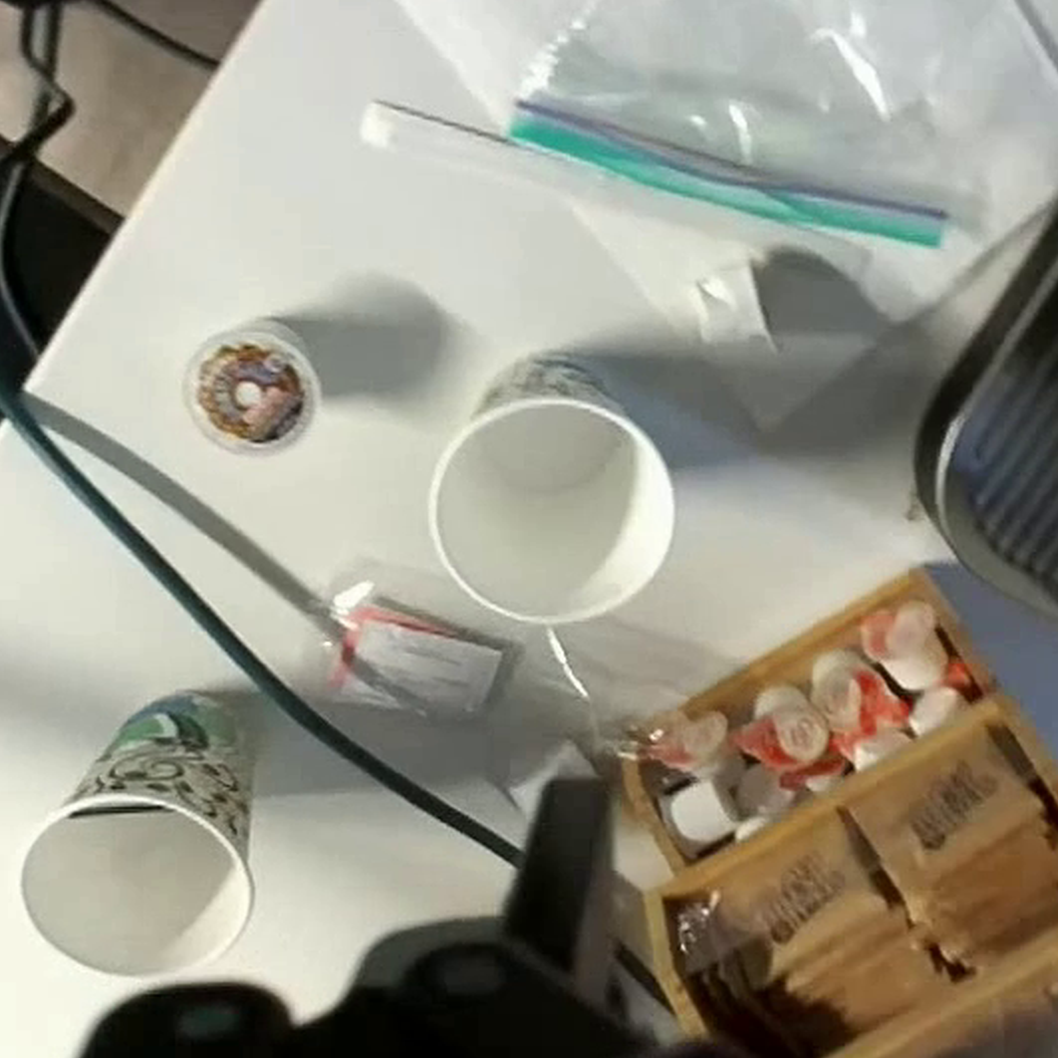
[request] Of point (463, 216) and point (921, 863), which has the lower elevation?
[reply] Of point (463, 216) and point (921, 863), point (463, 216) is lower.
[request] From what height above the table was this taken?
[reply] The lens's height over the table is 62.0cm.
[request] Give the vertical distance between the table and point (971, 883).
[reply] Measured up from the table, point (971, 883) is at 19.2cm.
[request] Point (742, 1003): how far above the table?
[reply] Measured up from the table, point (742, 1003) is at 19.1cm.
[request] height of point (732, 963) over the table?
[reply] Measured up from the table, point (732, 963) is at 17.5cm.
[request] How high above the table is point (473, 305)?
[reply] Measured up from the table, point (473, 305) is at 0.0cm.
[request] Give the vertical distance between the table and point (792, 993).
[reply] Measured up from the table, point (792, 993) is at 19.6cm.
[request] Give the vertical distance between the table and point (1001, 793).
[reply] Measured up from the table, point (1001, 793) is at 16.9cm.
